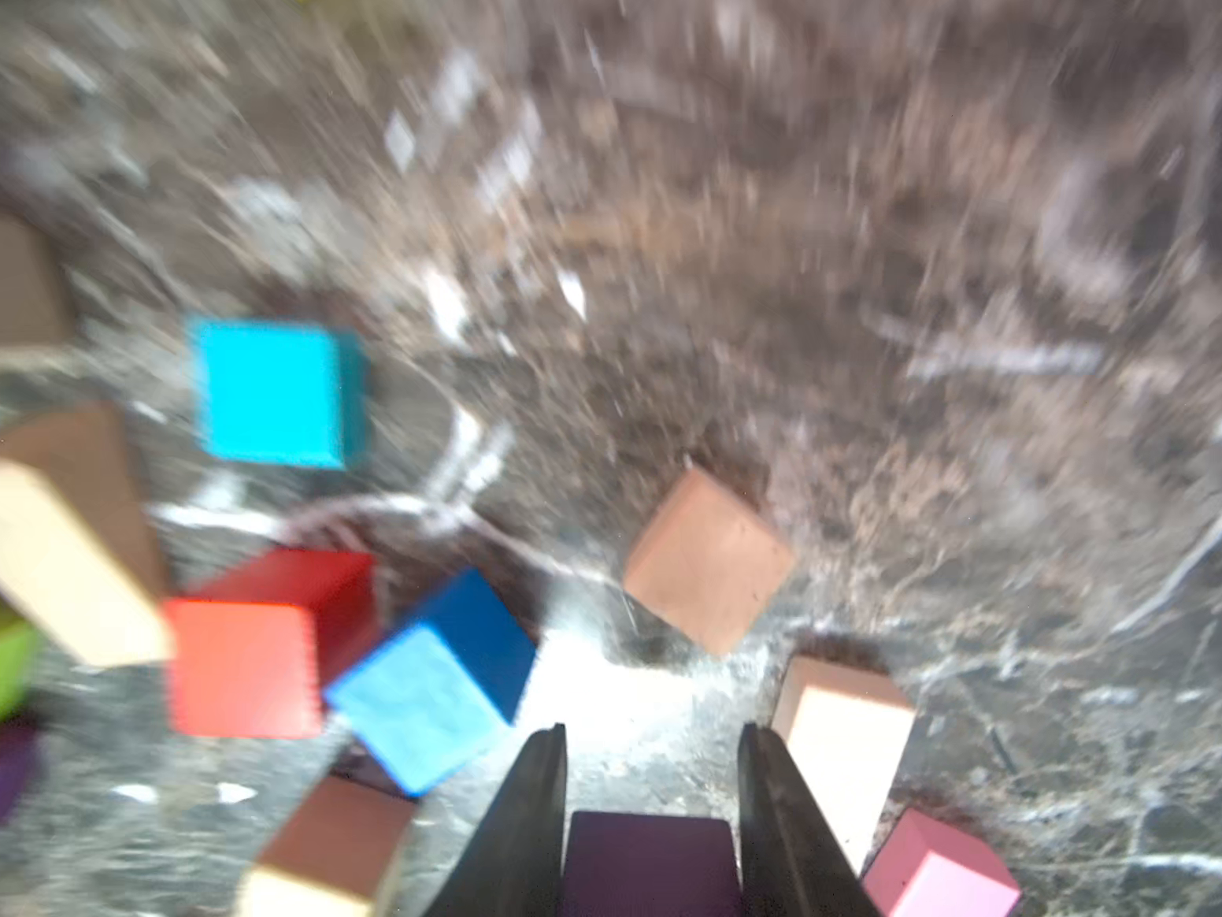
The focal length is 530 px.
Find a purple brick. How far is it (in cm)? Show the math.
Pixel: (649, 863)
Endpoints: (564, 864), (736, 864)
Size in the image = 736 - 564 = 172 px
Real size: about 2.5 cm
Distance from the camera = focal length * real size / size in the image = 530 * 2.5 / 172 = 7.7 cm
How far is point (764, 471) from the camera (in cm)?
13.7
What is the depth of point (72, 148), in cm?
12.3
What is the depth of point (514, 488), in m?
0.14
